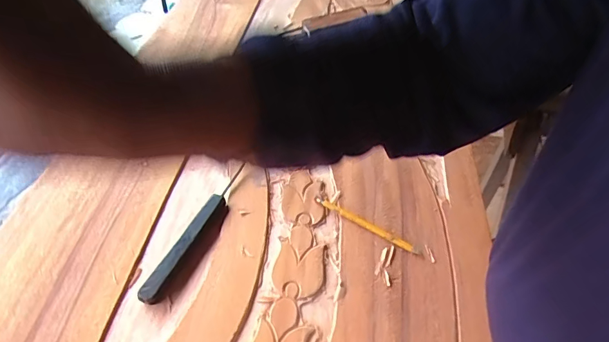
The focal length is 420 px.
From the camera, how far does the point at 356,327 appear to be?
427 mm

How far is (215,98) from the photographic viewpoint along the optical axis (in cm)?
19.5

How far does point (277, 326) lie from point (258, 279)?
6.0 centimetres

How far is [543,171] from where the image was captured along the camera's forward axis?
0.31 metres

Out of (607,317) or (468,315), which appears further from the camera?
(468,315)

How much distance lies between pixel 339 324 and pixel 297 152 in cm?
24.4

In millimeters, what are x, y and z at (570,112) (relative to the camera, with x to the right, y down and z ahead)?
(176, -39, 277)

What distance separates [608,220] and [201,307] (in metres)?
0.37

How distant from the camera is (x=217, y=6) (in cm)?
90.7

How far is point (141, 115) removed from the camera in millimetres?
176

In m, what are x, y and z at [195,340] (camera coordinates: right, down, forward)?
(-0.110, 0.171, 0.422)

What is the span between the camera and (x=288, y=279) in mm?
466

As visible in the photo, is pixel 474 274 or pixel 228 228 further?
pixel 228 228

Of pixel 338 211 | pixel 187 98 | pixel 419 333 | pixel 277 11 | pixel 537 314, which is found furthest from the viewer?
pixel 277 11

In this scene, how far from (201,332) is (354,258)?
18.3 cm

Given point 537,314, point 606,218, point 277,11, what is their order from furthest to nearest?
1. point 277,11
2. point 537,314
3. point 606,218

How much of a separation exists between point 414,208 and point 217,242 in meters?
0.25

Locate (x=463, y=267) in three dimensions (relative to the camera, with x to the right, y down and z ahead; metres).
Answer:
(0.177, 0.107, 0.468)

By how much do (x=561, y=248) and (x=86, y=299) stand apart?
44.7cm

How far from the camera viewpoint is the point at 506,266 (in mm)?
369

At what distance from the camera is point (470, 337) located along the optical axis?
0.41 metres

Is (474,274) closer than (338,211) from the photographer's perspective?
Yes

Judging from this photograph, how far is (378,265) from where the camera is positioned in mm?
475
